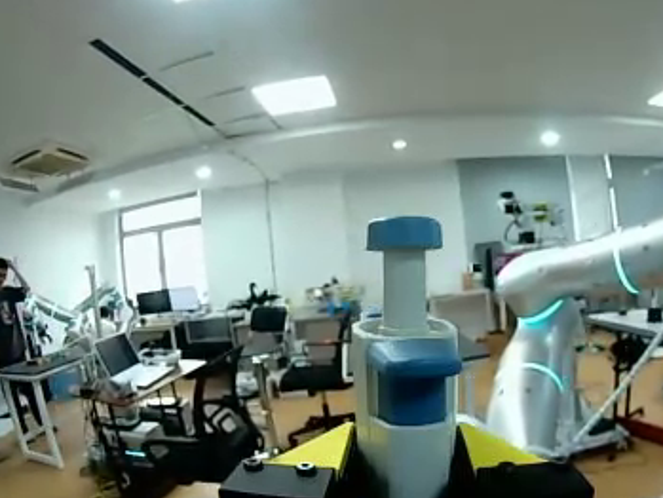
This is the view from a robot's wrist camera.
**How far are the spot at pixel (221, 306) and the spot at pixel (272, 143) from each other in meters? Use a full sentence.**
A string stretched from the spot at pixel (221, 306) to the spot at pixel (272, 143) would measure 2.55 m.

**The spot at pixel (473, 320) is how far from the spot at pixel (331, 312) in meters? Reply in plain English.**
Straight-line distance, the spot at pixel (331, 312) to the spot at pixel (473, 320): 1.86 m.

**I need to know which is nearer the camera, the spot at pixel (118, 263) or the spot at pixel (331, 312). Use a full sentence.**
Of the spot at pixel (118, 263) and the spot at pixel (331, 312), the camera is closer to the spot at pixel (331, 312).

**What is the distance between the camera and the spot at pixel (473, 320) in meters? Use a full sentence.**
The range from the camera to the spot at pixel (473, 320) is 4.71 m.

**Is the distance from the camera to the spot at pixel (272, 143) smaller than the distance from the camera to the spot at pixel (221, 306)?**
Yep

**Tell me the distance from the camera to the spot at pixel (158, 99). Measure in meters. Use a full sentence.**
Measured from the camera, the spot at pixel (158, 99) is 2.81 m away.

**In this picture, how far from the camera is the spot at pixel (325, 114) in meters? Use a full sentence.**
From the viewpoint of this photo, the spot at pixel (325, 114) is 3.73 m away.

